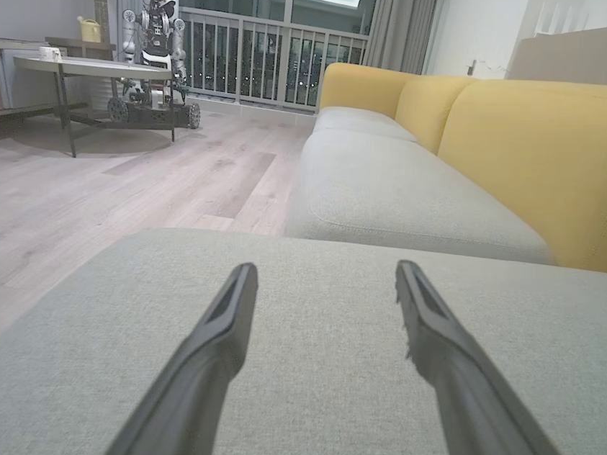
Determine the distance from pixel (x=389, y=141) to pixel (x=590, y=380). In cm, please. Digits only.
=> 121.6
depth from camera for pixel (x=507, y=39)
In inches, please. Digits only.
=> 66.5
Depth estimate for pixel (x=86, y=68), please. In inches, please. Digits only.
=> 70.5
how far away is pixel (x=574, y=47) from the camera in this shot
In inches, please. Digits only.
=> 46.2
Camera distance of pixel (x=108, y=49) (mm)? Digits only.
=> 2711
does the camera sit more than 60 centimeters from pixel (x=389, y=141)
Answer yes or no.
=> yes
